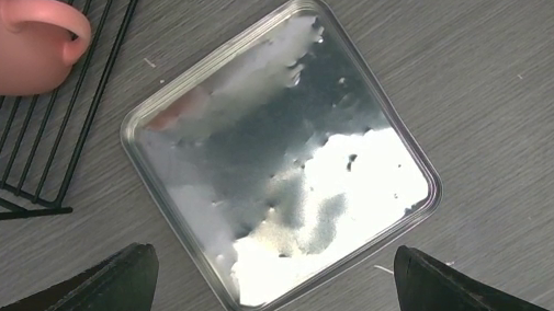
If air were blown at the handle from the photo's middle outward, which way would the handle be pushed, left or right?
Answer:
left
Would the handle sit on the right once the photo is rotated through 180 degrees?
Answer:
yes
